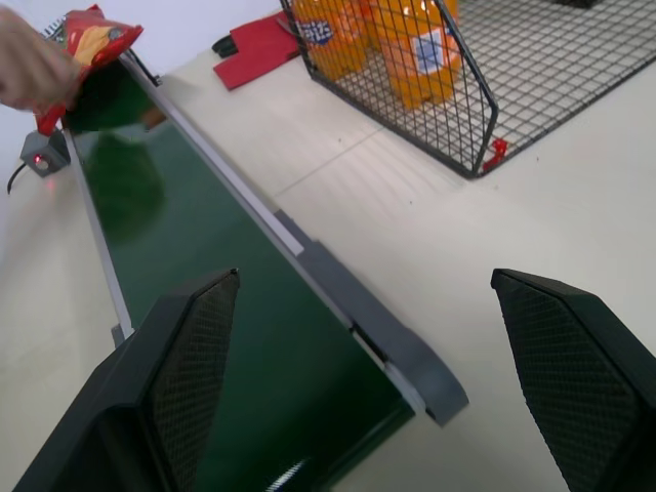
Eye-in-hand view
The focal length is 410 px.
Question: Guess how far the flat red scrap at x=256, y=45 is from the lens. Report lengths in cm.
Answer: Roughly 51.6 cm.

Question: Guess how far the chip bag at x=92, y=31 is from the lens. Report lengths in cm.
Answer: Roughly 38.7 cm.

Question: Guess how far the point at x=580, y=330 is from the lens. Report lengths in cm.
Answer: Roughly 7.0 cm.

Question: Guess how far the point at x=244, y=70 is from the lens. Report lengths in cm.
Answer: Roughly 48.6 cm.

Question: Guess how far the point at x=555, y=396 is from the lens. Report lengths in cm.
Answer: Roughly 7.7 cm.

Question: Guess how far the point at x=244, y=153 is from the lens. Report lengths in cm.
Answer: Roughly 38.6 cm.

